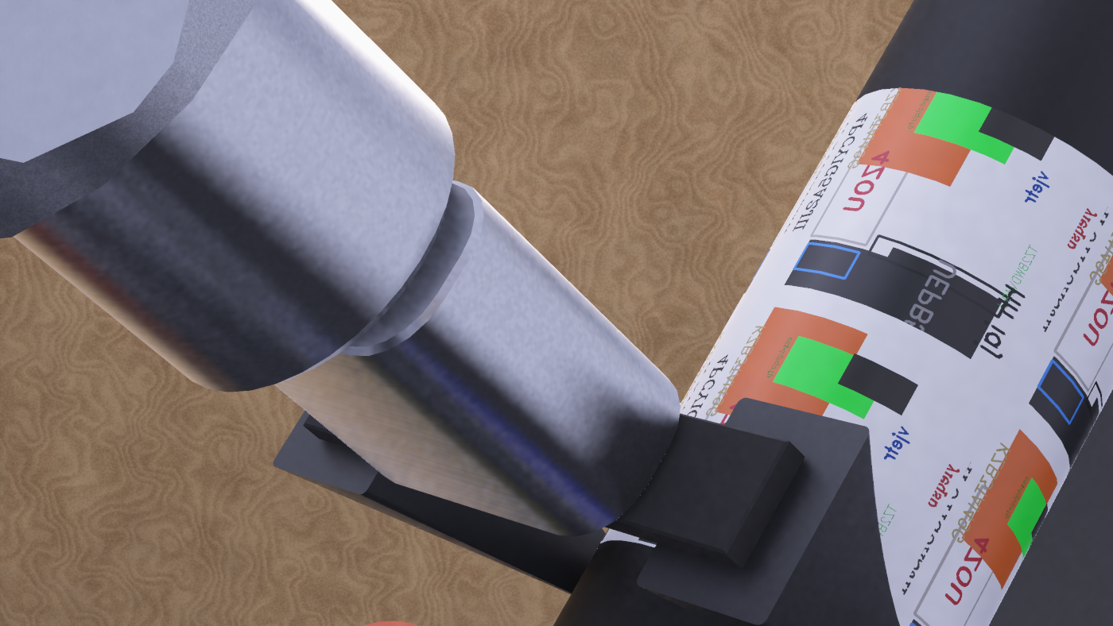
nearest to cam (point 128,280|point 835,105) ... Point 128,280.
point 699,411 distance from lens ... 20.8 inches.
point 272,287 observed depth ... 16.1 inches.
